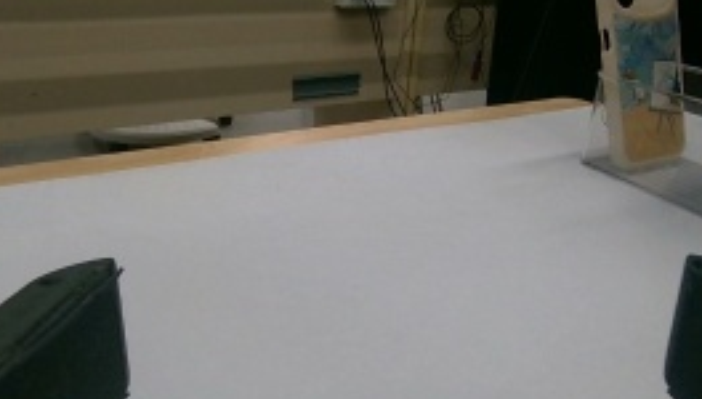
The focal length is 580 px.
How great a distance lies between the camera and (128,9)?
1339 mm

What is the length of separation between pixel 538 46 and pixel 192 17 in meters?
0.847

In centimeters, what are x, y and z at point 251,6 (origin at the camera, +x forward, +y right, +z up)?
(147.3, -25.1, 47.9)

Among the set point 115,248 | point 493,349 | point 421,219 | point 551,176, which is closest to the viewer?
point 493,349

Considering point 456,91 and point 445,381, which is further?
point 456,91

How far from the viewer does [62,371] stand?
0.234ft

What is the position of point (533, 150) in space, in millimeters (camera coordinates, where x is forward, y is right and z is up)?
(504, 156, 41)

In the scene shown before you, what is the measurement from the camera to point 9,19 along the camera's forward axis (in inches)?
48.41

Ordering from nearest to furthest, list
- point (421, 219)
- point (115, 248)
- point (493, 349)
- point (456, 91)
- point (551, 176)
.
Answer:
point (493, 349) → point (115, 248) → point (421, 219) → point (551, 176) → point (456, 91)

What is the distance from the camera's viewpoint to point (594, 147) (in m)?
0.470

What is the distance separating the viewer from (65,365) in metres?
0.072

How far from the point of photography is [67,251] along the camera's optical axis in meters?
0.311

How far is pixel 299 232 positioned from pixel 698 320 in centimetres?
27.4

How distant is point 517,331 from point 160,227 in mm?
211

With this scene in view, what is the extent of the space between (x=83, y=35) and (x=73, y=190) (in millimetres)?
1080

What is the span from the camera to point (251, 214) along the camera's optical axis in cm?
36.7

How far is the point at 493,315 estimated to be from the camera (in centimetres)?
27.8

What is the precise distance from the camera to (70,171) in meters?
0.467

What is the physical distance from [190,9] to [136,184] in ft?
3.691

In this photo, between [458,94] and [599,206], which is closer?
[599,206]

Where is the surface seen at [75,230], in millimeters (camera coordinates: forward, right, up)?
(335, -163, -18)

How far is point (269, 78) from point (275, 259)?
132.3 centimetres

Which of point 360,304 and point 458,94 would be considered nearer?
point 360,304
